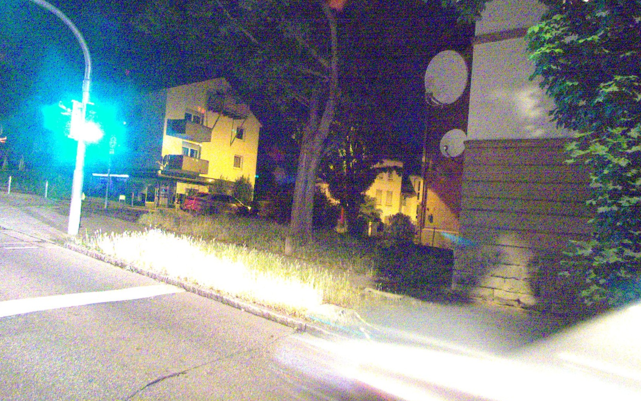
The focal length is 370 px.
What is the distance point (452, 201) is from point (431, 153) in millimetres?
3513

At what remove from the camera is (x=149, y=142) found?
99.9ft

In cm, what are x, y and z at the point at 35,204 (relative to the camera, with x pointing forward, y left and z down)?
(1595, 1198, 18)

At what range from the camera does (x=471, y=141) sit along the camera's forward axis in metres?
7.24

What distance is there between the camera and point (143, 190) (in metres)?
30.8

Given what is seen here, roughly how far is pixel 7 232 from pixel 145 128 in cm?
2382

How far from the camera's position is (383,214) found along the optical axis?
4166 centimetres

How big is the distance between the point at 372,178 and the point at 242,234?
11.3m

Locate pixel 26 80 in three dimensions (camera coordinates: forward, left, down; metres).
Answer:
(23.40, 18.01, -7.10)

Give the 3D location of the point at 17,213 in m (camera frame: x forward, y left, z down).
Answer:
(12.33, 9.84, 0.40)

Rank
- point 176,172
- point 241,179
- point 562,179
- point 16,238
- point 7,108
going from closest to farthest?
1. point 562,179
2. point 16,238
3. point 7,108
4. point 176,172
5. point 241,179

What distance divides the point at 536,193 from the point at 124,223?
12073 millimetres

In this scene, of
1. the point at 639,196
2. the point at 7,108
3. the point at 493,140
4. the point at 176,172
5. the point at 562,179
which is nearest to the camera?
the point at 639,196

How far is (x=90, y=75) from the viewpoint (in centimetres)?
958

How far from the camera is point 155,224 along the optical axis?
12759mm

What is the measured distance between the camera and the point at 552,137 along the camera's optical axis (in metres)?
6.58

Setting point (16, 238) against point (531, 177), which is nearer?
point (531, 177)

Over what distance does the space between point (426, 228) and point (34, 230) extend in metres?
18.4

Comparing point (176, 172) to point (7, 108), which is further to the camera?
point (176, 172)

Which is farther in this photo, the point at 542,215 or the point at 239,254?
the point at 239,254

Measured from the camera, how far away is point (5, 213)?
11987mm

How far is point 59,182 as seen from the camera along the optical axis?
25509 millimetres

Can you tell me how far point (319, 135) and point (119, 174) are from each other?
26266 millimetres
